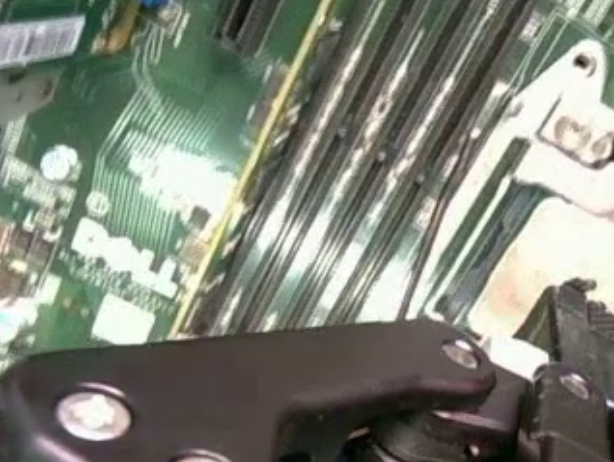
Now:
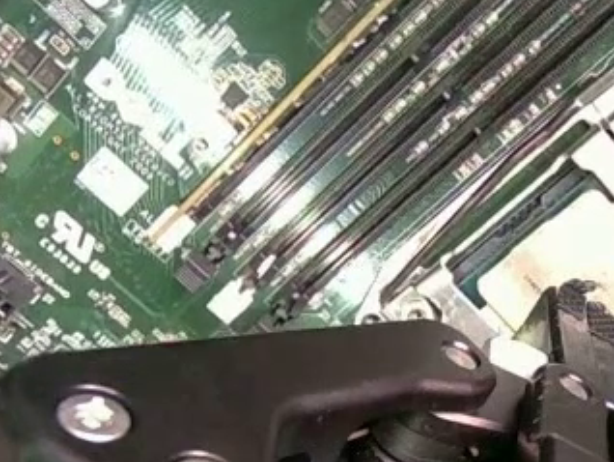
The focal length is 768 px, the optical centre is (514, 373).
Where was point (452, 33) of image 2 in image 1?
[369, 98]
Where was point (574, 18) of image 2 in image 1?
[477, 45]
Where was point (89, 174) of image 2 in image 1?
[102, 325]
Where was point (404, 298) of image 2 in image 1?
hidden
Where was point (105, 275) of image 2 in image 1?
hidden
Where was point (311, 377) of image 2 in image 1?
on the gripper
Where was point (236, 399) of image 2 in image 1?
on the gripper
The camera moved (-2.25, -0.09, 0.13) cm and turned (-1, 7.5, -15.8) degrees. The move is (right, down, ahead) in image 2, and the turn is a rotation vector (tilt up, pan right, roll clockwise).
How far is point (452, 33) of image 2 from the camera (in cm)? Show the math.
Same point in image 1: (369, 98)
Lens distortion: small
Without the rotation = (369, 98) rotated by (1, -7.5, 15.8) degrees = (348, 31)
Disparity in x = 348 − 452 = -104 px
Pixels from centre = 348 − 514 = -166 px
Depth = (focal length × move right − pixels from centre × move ahead) ÷ disparity = (768 × (-2.25) − (-166) × 0.13) ÷ (-104) = (-1728 − (-21.58)) ÷ (-104) = -1706.42 ÷ (-104) = 16.4 cm
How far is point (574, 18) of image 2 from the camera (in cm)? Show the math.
Same point in image 1: (477, 45)
Lens distortion: small
Without the rotation = (477, 45) rotated by (1, -7.5, 15.8) degrees = (470, 15)
Disparity in x = 470 − 574 = -104 px
Pixels from centre = 470 − 514 = -44 px
Depth = (focal length × move right − pixels from centre × move ahead) ÷ disparity = (768 × (-2.25) − (-44) × 0.13) ÷ (-104) = (-1728 − (-5.72)) ÷ (-104) = -1722.28 ÷ (-104) = 16.6 cm
